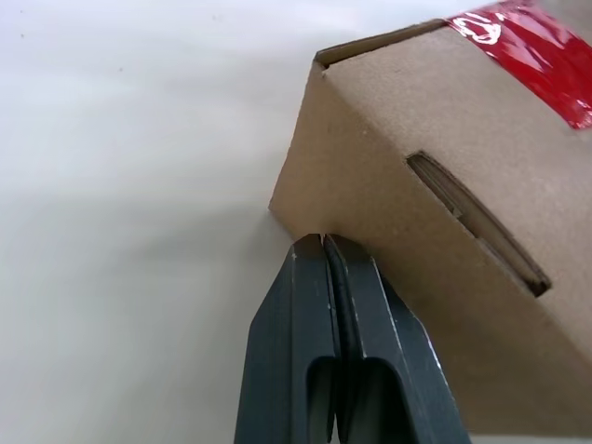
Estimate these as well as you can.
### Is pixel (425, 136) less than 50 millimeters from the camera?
no

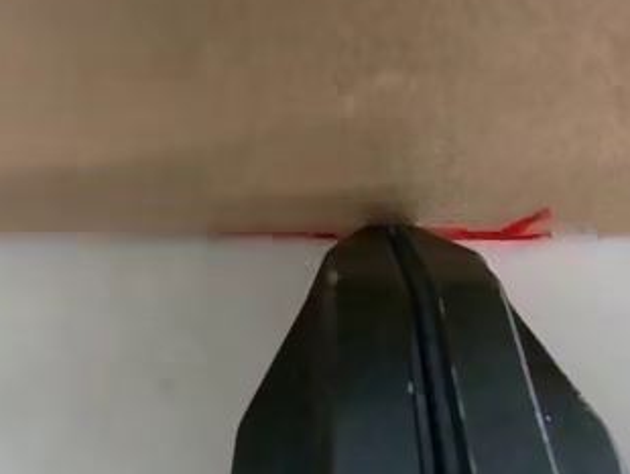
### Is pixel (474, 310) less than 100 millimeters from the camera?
yes

